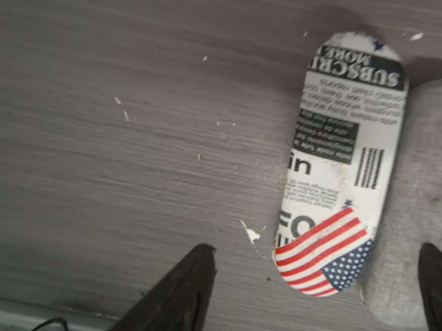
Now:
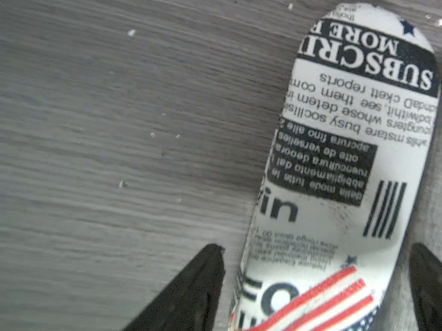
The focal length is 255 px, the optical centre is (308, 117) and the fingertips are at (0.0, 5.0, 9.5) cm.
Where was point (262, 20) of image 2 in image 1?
[286, 45]
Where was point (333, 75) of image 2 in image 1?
[328, 80]
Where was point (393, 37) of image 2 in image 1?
[367, 53]
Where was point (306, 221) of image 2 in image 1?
[316, 174]
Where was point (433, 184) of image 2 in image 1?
[405, 153]
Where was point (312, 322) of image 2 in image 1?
[325, 245]
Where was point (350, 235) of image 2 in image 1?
[346, 185]
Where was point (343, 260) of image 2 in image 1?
[343, 203]
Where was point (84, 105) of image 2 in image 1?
[177, 105]
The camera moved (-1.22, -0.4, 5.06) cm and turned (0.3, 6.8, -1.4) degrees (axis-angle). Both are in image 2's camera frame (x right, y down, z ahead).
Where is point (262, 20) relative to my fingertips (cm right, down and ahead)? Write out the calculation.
Match in image 1: (286, 45)
Lens distortion: small
Corrected for the turn = (286, 45) rotated by (-0.3, -6.8, 1.4) degrees = (257, 44)
Parallax in y = 44 - 20 = 24 px
Pixels from centre = 44 - 117 = -73 px
Depth = (focal length * move down - pixels from centre * move ahead) / parallax = (255 * (-0.4) - (-73) * 5.06) / 24 = (-102 - (-369.38)) / 24 = 267.38 / 24 = 11.1 cm
Right of the camera ~ -2.0 cm
Down from the camera ~ -3.9 cm
From the fingertips = (right, down, depth) - fingertips = (-2.0, -3.9, 11.1) - (0.0, 5.0, 9.5) = (-2.0, -8.9, 1.6) cm
Between the fingers? no
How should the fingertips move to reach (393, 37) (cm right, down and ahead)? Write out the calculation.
Match in image 1: (367, 53)
Lens distortion: small
Corrected for the turn = (367, 53) rotated by (-0.3, -6.8, 1.4) degrees = (337, 57)
Parallax in x = 337 - 393 = -56 px
Pixels from centre = 337 - 308 = 29 px
Depth = (focal length * move right - pixels from centre * move ahead) / parallax = (255 * (-1.22) - 29 * 5.06) / (-56) = (-311.1 - 146.74) / (-56) = -457.84 / (-56) = 8.2 cm
Right of the camera ~ 2.7 cm
Down from the camera ~ -2.4 cm
From the fingertips = (right, down, depth) - fingertips = (2.7, -2.4, 8.2) - (0.0, 5.0, 9.5) = (2.7, -7.4, -1.3) cm
Between the fingers? no
